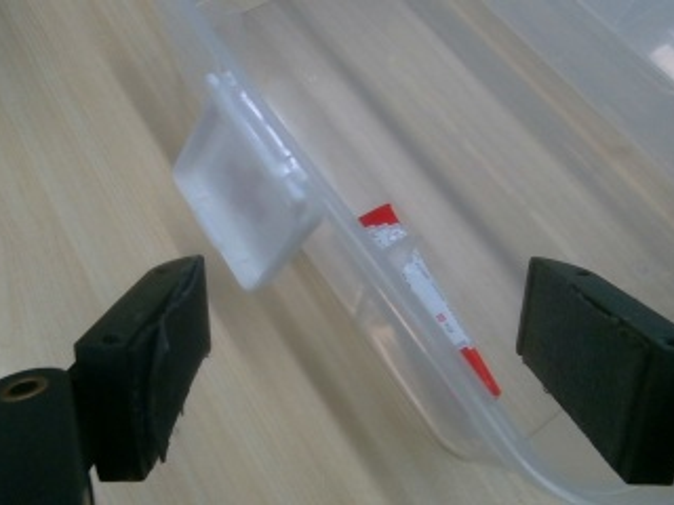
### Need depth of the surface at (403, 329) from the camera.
0.233 meters

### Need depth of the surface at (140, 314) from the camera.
0.073 meters

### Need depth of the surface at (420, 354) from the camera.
0.229 meters

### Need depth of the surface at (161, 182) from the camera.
0.257 meters

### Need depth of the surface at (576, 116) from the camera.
0.285 meters

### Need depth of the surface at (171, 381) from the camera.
0.078 meters

